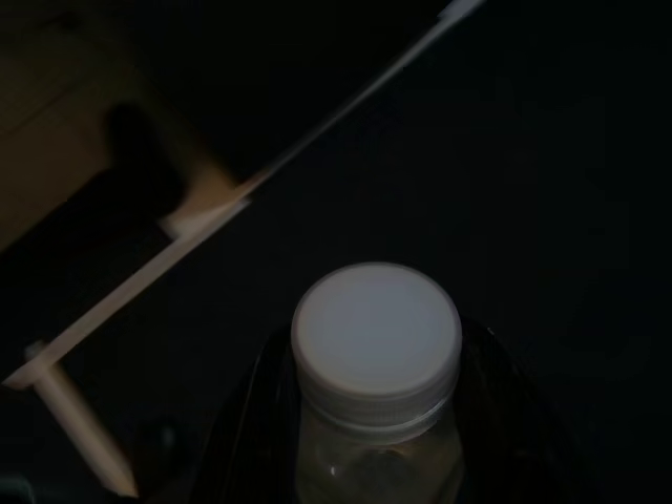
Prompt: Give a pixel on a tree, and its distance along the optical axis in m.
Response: I can't tell, because I don't see any tree.

Prompt: Is there a white screw cap in view? Answer yes or no.
Response: yes

